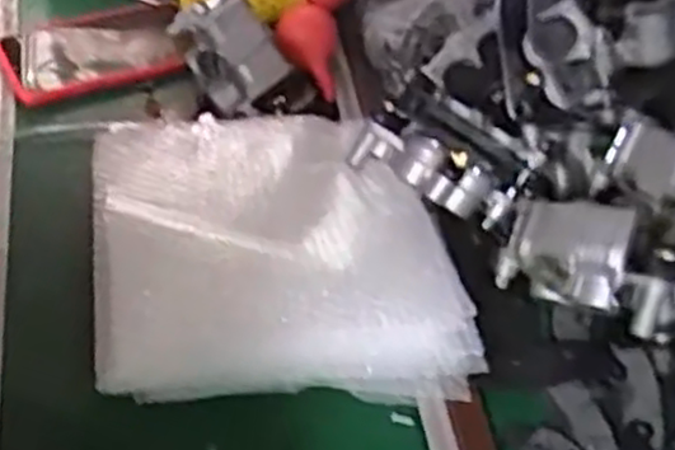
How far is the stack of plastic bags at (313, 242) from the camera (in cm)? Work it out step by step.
Opposite edges: (92, 296), (469, 296)
Real span ≈ 23.9 cm
Span in the image = 469 - 92 = 377 px
Focal length ≈ 890 px
Distance = focal length × real span / span in the image = 890 × 23.9 / 377 = 56.4 cm
